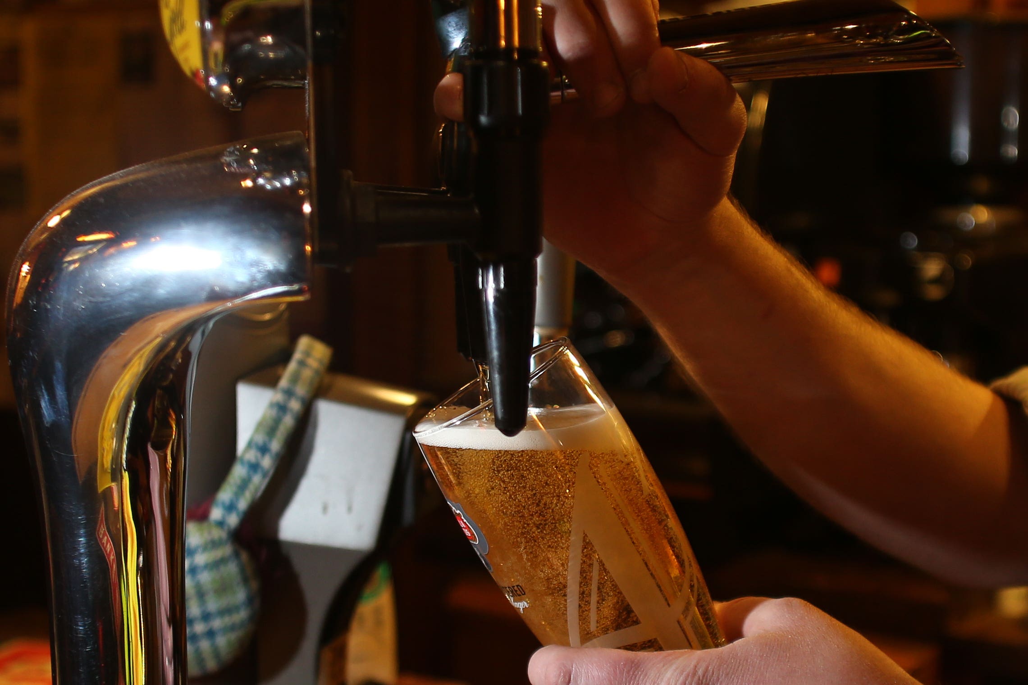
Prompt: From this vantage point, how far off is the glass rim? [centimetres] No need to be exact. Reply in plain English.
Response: The z-distance from the camera to the glass rim is 62 cm.

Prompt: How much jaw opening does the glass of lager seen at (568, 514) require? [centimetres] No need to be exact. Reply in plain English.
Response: The glass of lager seen at (568, 514) measures 8 cm across.

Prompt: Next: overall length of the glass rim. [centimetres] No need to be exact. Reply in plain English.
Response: The longest side of the glass rim is approximately 8 cm.

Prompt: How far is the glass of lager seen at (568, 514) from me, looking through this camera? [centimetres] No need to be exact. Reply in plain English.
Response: The z-distance from the camera to the glass of lager seen at (568, 514) is 62 cm.

